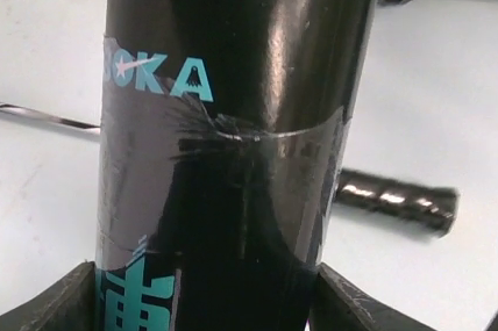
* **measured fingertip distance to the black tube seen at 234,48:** 7 centimeters
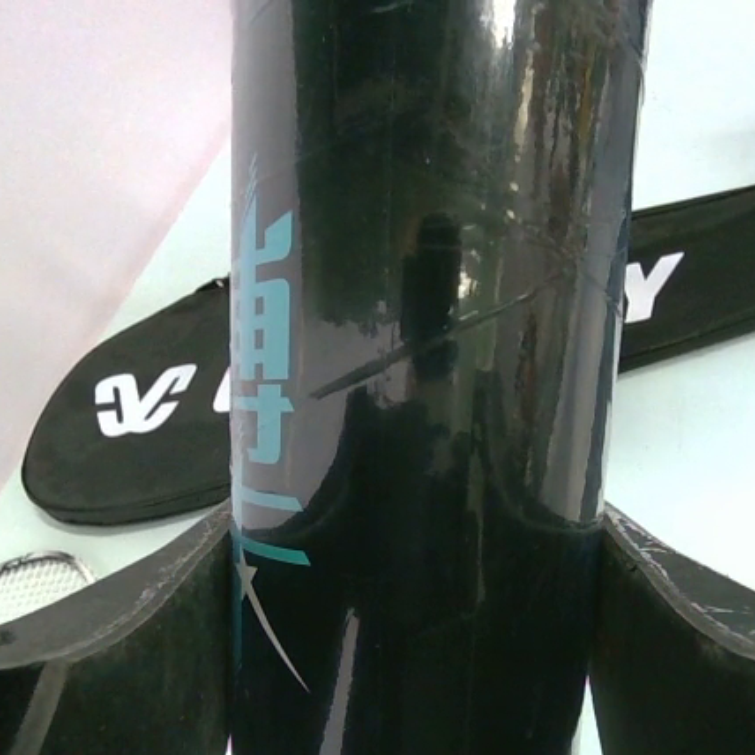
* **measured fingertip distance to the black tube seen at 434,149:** 8 centimeters
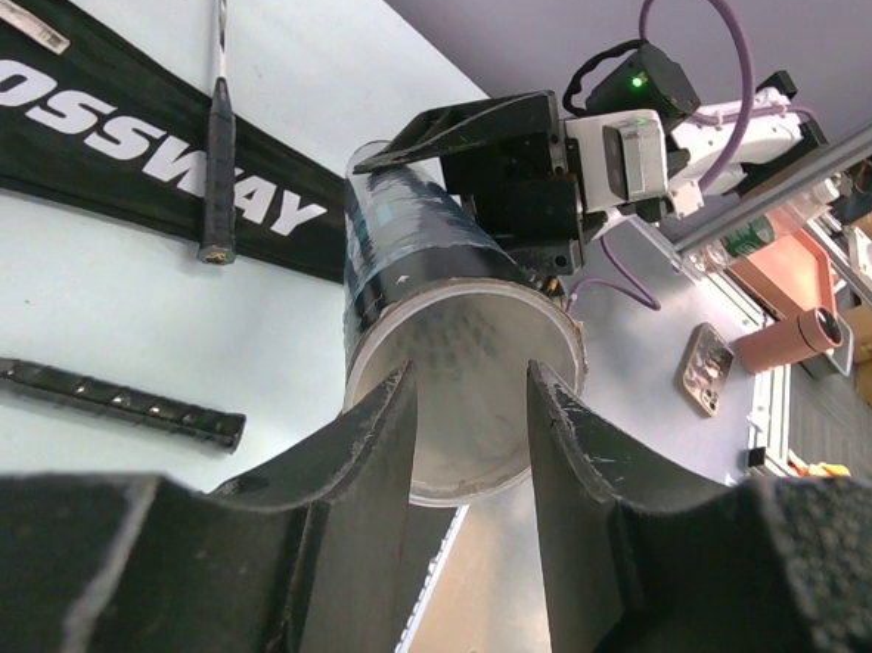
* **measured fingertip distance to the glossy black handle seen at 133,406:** 35 centimeters
